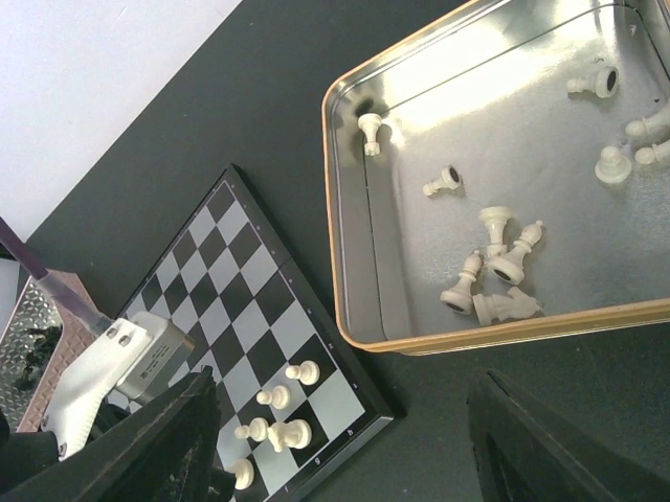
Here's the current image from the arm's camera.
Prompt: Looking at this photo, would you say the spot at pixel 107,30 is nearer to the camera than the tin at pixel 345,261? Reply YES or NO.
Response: NO

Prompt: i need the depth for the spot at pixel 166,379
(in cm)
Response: 22.2 cm.

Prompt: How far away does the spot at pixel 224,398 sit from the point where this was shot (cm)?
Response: About 32.3 cm from the camera.

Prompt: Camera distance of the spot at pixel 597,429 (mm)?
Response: The depth is 192 mm.

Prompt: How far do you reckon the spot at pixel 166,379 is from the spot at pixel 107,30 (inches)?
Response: I'd say 20.4 in.

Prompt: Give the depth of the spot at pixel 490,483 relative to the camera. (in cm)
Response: Its depth is about 8.2 cm.

